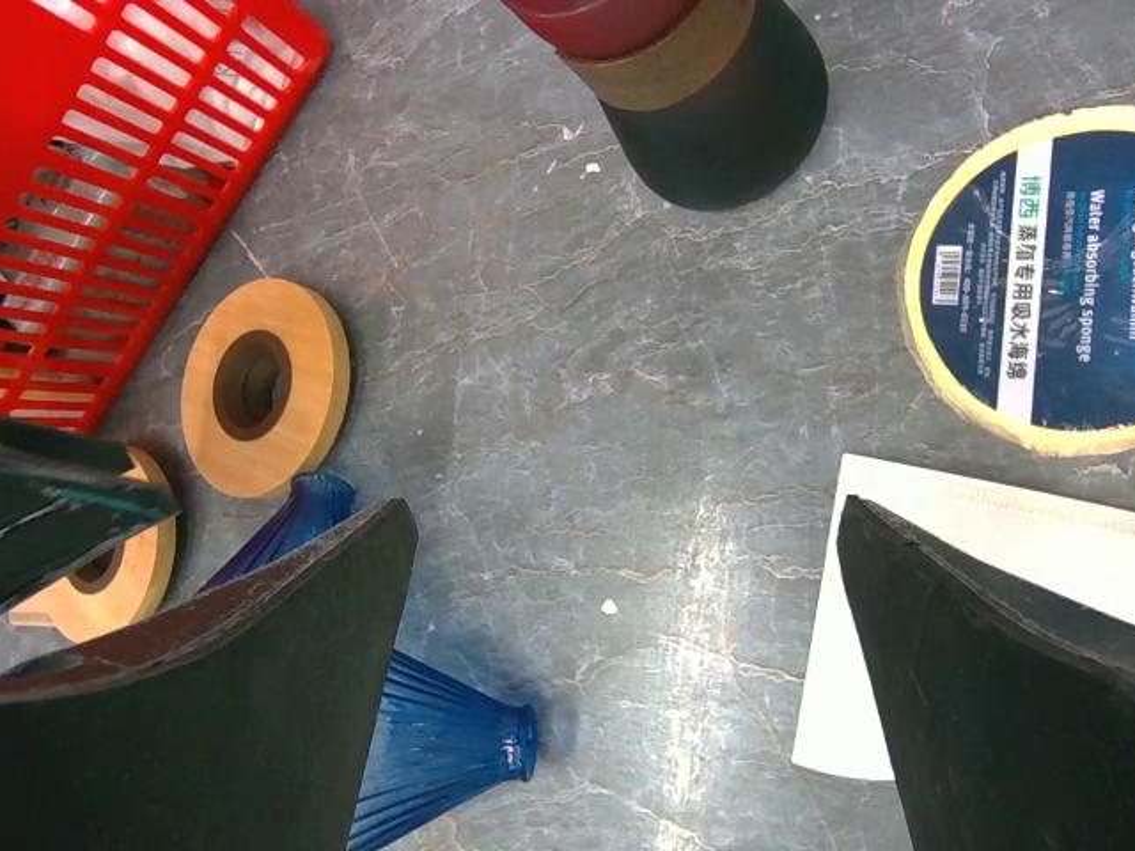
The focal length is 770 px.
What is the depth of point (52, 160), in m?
0.374
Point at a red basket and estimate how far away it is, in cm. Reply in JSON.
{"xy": [91, 114], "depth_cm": 37.1}
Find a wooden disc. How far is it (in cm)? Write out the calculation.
Pixel: (268, 362)
Edges: (238, 495), (291, 283)
Apparent size = sqrt((291 - 238)^2 + (495 - 283)^2) = 219 px
Real size: about 11.6 cm
Depth = focal length * real size / apparent size = 770 * 11.6 / 219 = 40.8 cm
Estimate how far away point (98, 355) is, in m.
0.467
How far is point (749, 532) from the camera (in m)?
0.309
